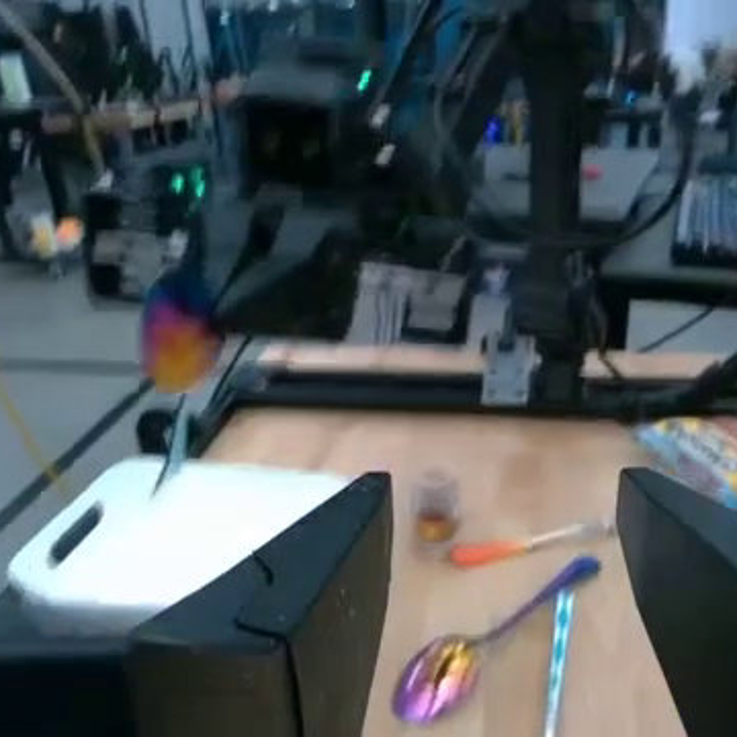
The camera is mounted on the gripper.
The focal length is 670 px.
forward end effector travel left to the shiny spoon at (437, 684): 23 centimeters
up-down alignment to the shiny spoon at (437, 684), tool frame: Down 27 centimeters
